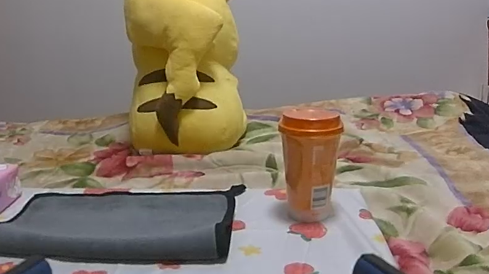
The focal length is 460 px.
**Question:** If the photo were rotated 180 degrees, which side of the yellow plush toy at x=187, y=108 would the orange cup at x=310, y=133 be on, right or left?
**Answer:** left

**Question:** In a swap of the orange cup at x=310, y=133 and the yellow plush toy at x=187, y=108, is the orange cup at x=310, y=133's trip across the image toward the right or left?
**Answer:** left

